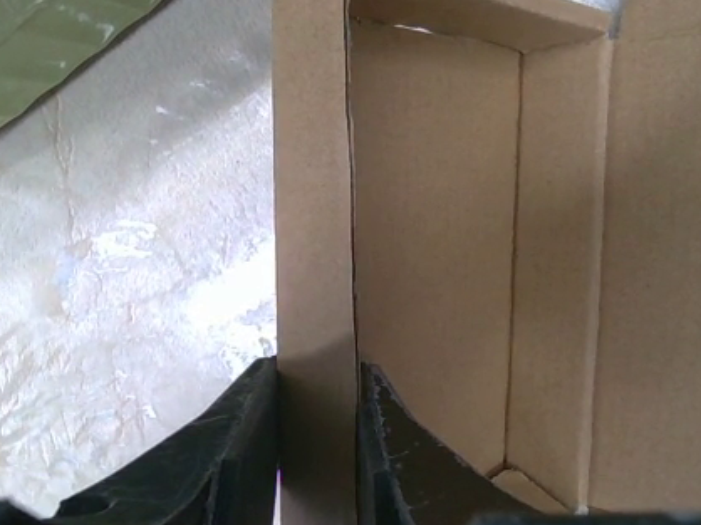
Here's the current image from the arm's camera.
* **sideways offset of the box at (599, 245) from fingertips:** 0.069m to the right
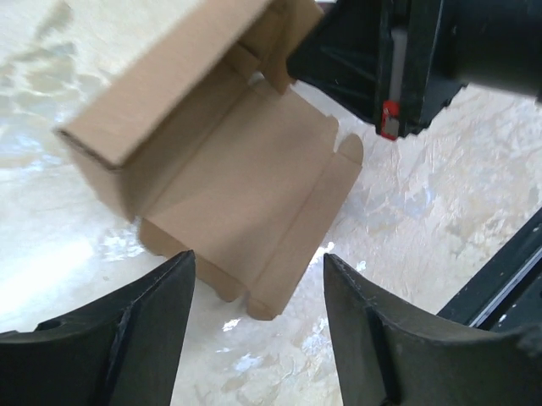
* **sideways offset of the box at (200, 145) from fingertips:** 0.044m to the left
